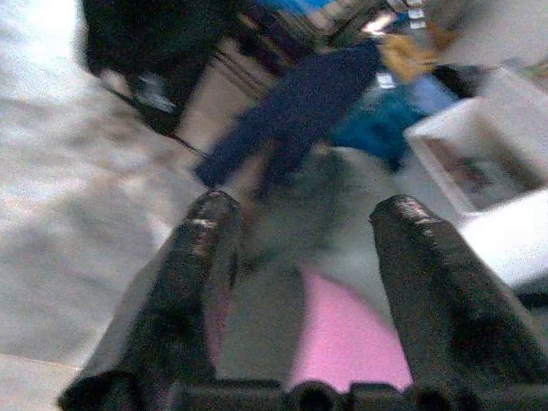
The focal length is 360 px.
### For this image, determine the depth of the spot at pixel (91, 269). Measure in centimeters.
84.9 cm.

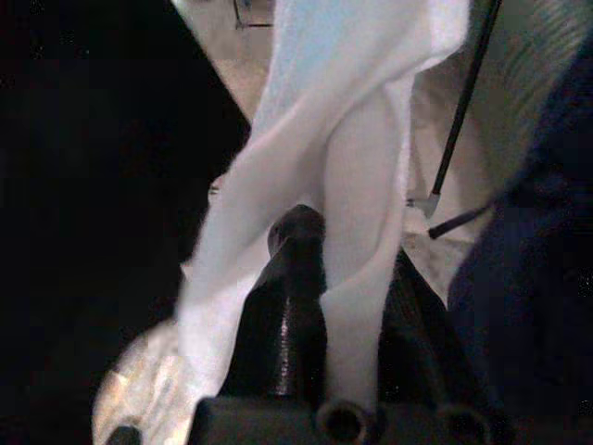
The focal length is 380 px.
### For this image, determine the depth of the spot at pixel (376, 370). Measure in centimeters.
5.8 cm.

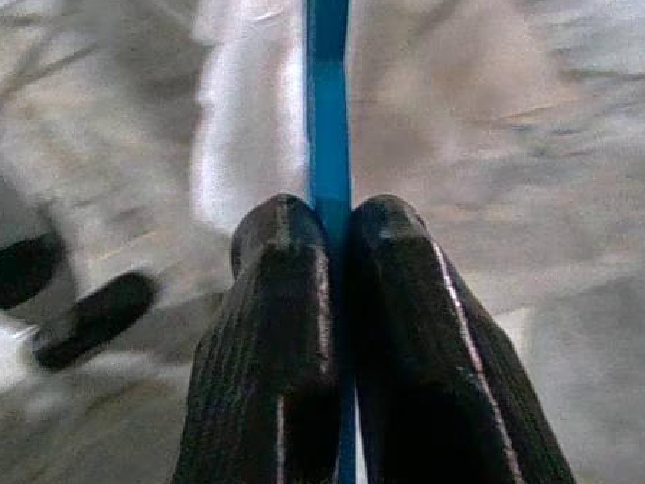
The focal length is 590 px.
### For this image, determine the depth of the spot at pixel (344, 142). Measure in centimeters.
9.5 cm.

